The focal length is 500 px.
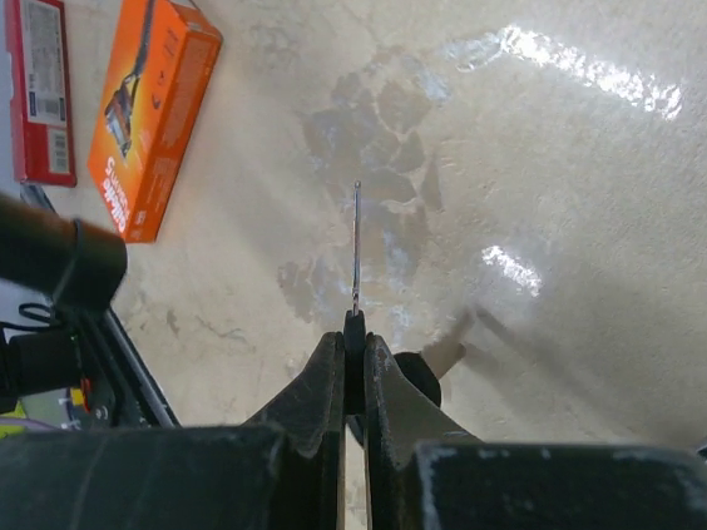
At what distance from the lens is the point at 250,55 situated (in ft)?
0.967

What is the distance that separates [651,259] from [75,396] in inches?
23.25

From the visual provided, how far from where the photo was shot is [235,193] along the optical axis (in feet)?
1.030

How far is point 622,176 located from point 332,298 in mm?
146

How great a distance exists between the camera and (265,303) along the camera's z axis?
0.299 m

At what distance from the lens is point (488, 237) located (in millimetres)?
190

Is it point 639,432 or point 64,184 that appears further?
point 64,184

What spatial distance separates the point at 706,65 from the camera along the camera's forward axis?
0.454ft

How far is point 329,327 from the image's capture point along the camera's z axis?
258mm

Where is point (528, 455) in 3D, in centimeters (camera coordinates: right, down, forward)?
(1.2, 1.3, 3.2)

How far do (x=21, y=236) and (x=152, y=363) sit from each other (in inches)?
11.76

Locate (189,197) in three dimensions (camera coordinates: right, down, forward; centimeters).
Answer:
(-11.7, -4.8, 35.7)

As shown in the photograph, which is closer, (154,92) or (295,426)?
(295,426)

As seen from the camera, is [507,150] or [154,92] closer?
[507,150]

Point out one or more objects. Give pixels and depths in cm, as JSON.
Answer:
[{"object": "key", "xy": [356, 247], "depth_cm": 23.7}]

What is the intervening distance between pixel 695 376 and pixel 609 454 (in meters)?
0.141

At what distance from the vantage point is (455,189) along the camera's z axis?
199 mm

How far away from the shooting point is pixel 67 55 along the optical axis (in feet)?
1.719
